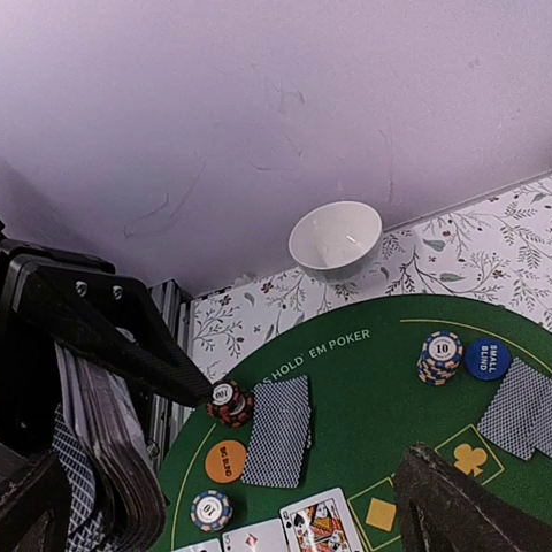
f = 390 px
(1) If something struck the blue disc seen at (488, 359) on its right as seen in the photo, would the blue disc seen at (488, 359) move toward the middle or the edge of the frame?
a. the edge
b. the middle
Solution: b
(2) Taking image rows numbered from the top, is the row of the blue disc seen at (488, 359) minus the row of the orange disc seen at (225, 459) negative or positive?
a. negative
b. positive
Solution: a
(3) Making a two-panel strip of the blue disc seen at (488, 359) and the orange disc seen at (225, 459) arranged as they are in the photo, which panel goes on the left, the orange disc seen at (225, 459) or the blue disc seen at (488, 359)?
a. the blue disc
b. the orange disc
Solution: b
